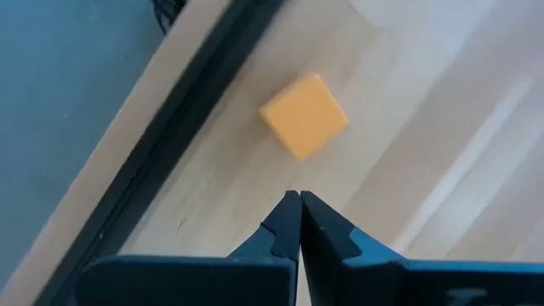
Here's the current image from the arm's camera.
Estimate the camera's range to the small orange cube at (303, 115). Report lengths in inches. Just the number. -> 5.1
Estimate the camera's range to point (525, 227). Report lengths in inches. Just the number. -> 8.1
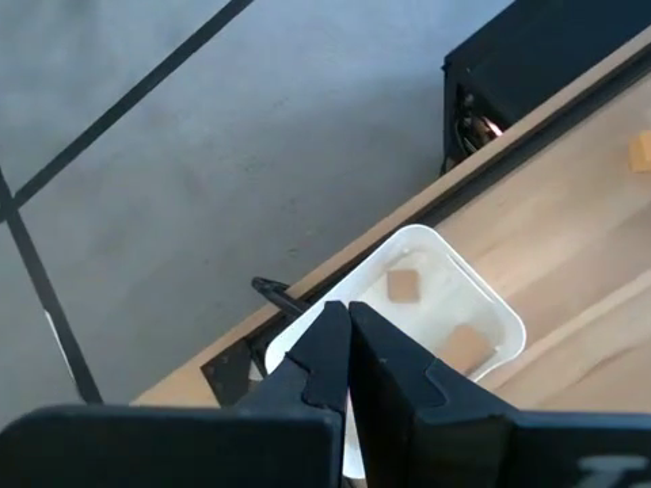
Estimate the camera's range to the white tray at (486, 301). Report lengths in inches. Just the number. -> 15.4
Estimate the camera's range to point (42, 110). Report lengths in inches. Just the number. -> 70.5
